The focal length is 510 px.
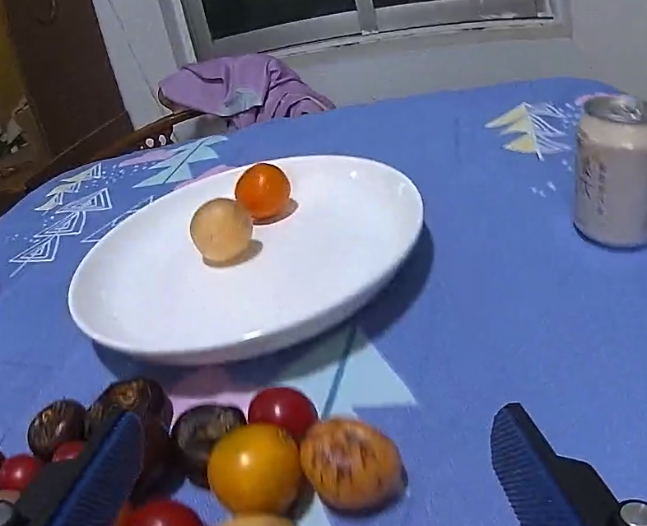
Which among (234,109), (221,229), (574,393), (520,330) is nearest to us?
(574,393)

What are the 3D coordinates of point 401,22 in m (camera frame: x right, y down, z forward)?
(0.231, -0.716, 1.379)

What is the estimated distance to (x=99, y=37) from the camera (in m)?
1.378

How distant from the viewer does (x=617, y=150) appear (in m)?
0.264

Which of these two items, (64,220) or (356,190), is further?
(64,220)

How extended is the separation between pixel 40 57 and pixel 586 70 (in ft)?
4.961

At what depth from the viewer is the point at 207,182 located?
0.453 metres

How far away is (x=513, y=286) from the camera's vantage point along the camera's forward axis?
295 mm

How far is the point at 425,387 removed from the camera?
0.799ft

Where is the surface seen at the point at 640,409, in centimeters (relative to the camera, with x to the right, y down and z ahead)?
(14.6, 6.7, 19.4)

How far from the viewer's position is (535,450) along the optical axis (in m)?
0.090

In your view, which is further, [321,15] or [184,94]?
[321,15]

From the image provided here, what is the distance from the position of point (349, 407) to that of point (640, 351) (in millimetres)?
154

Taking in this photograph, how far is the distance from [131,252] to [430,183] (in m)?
0.261

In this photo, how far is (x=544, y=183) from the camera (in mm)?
391

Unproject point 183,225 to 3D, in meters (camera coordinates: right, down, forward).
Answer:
(-0.123, -0.034, 0.433)

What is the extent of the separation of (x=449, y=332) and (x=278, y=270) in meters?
0.132

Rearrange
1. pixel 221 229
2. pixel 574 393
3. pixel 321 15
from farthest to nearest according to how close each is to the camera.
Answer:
pixel 321 15
pixel 221 229
pixel 574 393

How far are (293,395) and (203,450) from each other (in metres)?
0.048

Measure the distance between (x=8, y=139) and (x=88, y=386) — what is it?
156.2 centimetres

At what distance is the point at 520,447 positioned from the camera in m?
0.096

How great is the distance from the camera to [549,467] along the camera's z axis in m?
0.084

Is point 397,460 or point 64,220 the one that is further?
point 64,220
